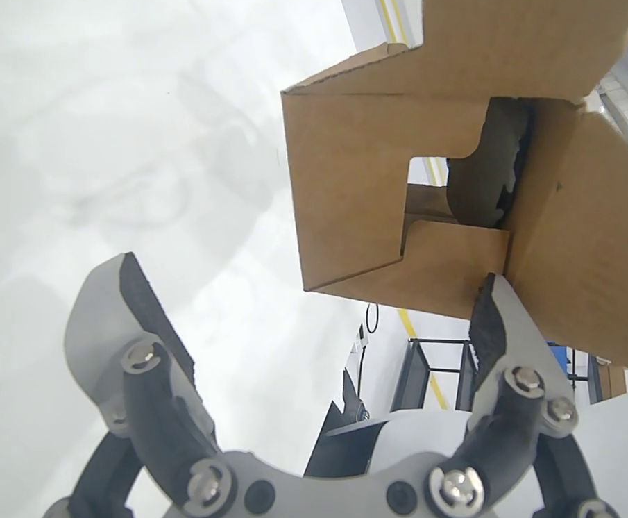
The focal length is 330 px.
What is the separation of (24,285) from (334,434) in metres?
0.758

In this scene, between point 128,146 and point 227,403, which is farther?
point 227,403

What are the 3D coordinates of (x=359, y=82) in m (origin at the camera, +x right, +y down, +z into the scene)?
(0.012, -0.048, 0.089)

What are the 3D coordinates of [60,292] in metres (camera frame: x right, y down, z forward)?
(-0.154, 0.020, 0.205)

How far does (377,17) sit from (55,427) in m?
2.937

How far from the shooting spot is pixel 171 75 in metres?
0.280

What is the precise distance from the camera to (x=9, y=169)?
188 millimetres

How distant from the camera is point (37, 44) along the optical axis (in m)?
0.202

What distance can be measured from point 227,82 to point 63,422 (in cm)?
31.1

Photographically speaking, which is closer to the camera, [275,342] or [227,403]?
[227,403]

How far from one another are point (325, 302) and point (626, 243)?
0.399 meters

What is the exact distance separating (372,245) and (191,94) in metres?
0.255

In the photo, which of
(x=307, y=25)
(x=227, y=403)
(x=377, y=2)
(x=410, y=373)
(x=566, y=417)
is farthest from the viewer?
(x=377, y=2)

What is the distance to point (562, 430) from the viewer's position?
73mm

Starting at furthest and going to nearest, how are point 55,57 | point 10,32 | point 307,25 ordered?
point 307,25
point 55,57
point 10,32

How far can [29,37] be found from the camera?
0.647 ft

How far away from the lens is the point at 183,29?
292mm

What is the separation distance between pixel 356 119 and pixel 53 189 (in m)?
0.203

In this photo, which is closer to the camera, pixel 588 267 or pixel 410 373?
pixel 588 267

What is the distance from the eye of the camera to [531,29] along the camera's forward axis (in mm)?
63

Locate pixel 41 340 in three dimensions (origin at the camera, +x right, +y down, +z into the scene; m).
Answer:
(-0.159, 0.047, 0.194)

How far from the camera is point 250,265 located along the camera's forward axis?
34.4 cm

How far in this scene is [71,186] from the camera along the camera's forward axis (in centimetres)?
21.5
